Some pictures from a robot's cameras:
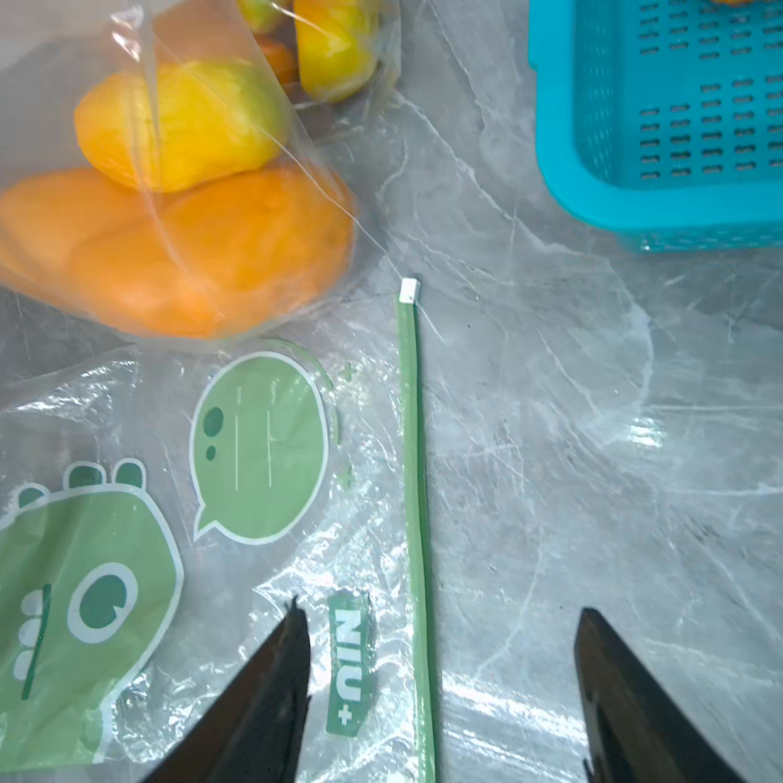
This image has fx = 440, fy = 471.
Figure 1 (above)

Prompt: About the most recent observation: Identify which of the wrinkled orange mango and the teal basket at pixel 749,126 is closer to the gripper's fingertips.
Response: The wrinkled orange mango.

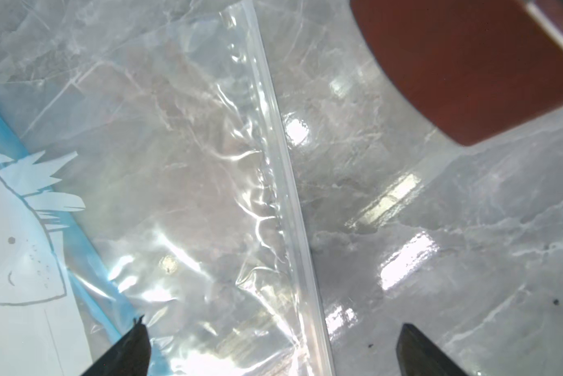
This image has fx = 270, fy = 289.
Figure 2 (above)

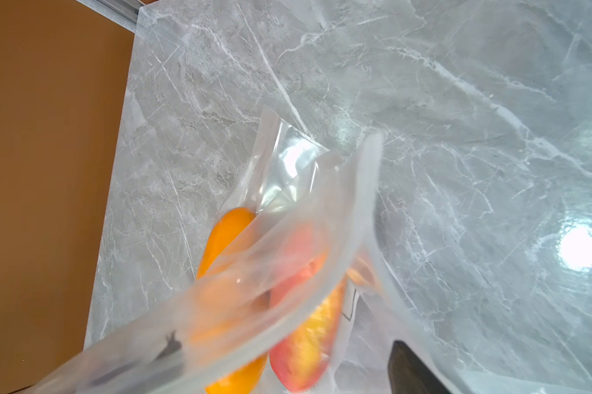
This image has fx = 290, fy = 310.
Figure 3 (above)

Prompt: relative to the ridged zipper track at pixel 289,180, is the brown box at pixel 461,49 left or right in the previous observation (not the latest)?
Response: Right.

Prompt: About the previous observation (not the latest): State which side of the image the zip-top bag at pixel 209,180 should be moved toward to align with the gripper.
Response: Right.

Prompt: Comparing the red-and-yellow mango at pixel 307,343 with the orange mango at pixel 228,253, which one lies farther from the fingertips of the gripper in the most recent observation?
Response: The orange mango.

